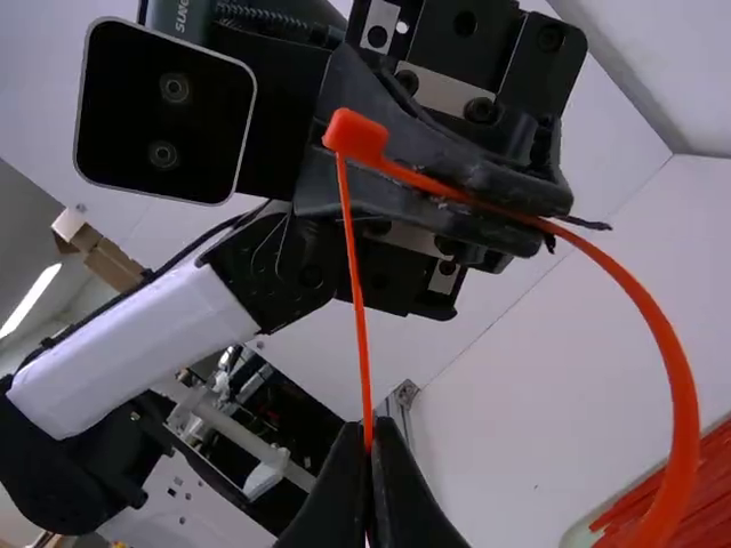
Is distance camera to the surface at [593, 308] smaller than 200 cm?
Yes.

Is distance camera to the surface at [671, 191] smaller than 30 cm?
No.

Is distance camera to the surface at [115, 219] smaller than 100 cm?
Yes.

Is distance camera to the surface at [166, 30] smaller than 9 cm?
No.

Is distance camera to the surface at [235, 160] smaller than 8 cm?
No.

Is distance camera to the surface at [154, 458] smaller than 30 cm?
No.

